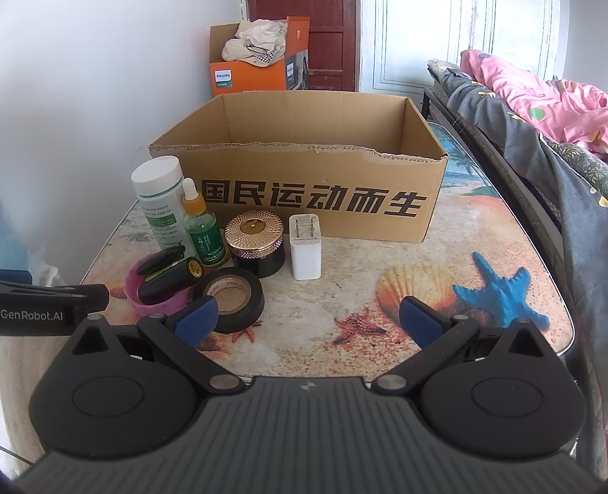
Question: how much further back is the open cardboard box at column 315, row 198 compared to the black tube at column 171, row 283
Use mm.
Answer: About 53 mm

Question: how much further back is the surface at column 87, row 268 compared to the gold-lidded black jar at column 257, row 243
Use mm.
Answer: About 513 mm

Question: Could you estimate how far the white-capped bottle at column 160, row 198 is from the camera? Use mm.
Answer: About 235 mm

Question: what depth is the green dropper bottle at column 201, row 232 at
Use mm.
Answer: About 253 mm

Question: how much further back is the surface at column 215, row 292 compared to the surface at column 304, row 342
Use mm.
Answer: About 34 mm

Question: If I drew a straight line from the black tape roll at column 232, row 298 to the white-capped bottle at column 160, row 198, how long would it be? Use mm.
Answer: About 115 mm

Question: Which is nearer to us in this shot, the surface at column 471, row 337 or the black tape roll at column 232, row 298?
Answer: The surface at column 471, row 337

